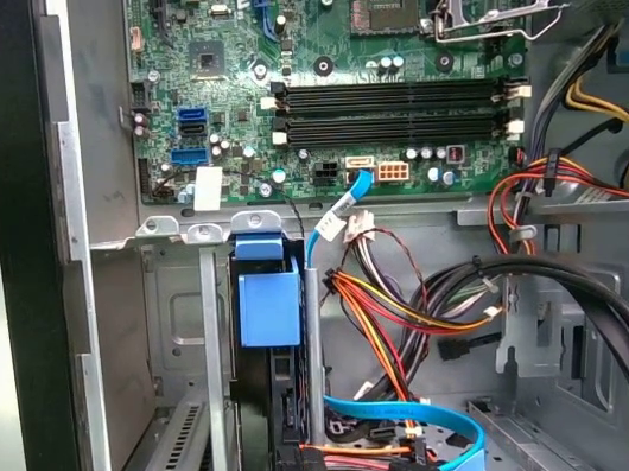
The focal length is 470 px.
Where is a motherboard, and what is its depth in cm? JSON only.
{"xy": [287, 93], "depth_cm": 28.9}
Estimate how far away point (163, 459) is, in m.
0.242
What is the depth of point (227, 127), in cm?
29.7
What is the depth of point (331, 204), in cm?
31.3
